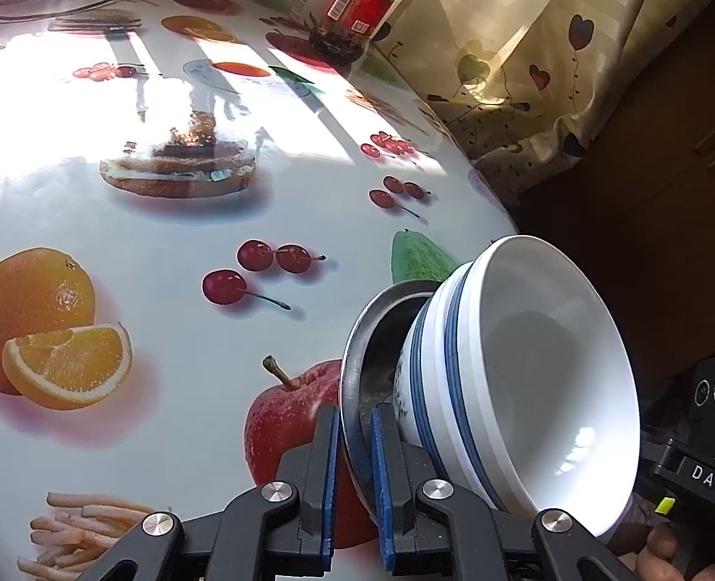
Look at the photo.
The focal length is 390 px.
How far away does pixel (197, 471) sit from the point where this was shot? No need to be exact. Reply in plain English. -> The distance from the camera to pixel (197, 471) is 12 cm.
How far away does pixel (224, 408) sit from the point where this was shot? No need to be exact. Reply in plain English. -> The distance from the camera to pixel (224, 408) is 14 cm.
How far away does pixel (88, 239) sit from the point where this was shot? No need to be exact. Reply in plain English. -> The distance from the camera to pixel (88, 239) is 14 cm.
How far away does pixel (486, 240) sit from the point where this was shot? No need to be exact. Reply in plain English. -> The distance from the camera to pixel (486, 240) is 32 cm.
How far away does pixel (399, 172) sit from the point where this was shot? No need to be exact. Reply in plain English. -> The distance from the camera to pixel (399, 172) is 30 cm.
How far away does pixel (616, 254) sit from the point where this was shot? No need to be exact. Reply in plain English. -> The distance from the camera to pixel (616, 254) is 83 cm.
